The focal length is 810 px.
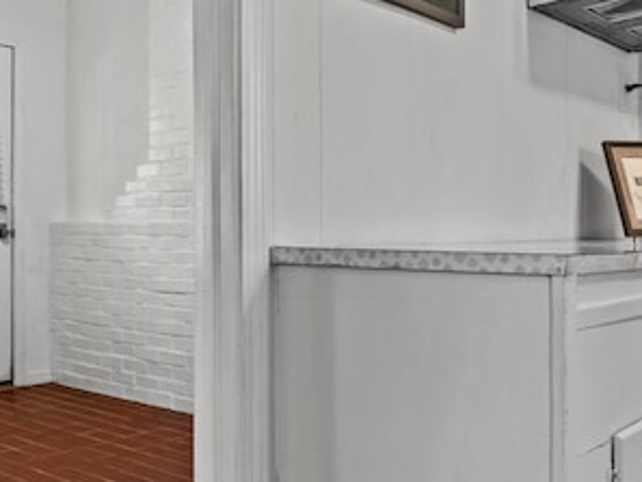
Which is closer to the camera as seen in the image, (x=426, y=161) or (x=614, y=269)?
(x=614, y=269)

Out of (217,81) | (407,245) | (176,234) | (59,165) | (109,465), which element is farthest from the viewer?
(59,165)

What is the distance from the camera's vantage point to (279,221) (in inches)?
54.9

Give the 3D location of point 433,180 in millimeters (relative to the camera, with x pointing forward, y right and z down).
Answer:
(1742, 243, -131)

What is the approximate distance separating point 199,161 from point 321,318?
34 centimetres

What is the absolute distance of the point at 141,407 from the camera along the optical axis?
435cm

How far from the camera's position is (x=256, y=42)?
4.43ft

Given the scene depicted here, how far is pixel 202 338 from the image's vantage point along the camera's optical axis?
139cm

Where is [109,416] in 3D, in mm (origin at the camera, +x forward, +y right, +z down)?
(4144, -1073, 888)

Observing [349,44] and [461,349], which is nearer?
[461,349]

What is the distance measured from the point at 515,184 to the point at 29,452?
2.46 m

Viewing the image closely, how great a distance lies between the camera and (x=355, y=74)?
1.55 m

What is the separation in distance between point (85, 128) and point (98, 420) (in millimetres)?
1830

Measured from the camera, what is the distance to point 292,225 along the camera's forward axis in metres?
1.41

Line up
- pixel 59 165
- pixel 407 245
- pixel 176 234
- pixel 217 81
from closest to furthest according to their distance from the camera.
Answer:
pixel 217 81 → pixel 407 245 → pixel 176 234 → pixel 59 165

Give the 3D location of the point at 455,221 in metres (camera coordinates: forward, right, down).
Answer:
(1.80, 0.30, -0.04)

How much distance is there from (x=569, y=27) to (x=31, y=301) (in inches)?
148

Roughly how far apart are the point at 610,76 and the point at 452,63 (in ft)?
3.28

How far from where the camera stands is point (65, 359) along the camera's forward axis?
16.3 ft

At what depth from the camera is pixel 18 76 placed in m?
4.86

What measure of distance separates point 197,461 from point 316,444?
0.21m

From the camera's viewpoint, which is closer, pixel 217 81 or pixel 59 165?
pixel 217 81

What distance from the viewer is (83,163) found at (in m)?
4.93
